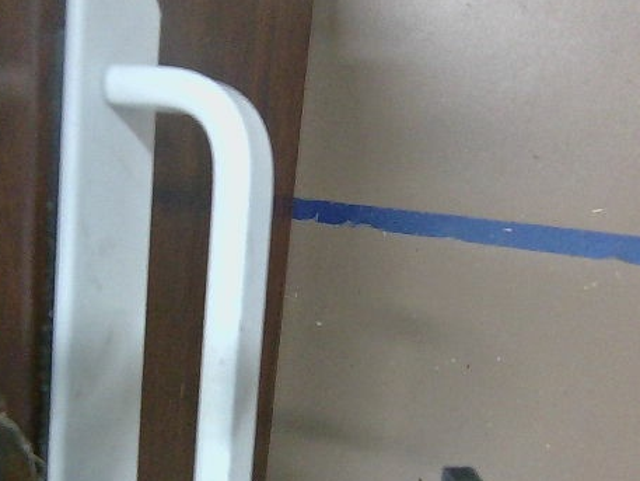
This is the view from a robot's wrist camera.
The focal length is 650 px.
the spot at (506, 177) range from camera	25.3 centimetres
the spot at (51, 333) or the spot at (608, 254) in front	the spot at (51, 333)
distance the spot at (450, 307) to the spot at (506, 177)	5.5 centimetres
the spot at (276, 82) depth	24.6 centimetres
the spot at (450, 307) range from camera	26.2 centimetres
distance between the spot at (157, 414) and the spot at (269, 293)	11.4 centimetres
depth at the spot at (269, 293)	27.5 centimetres
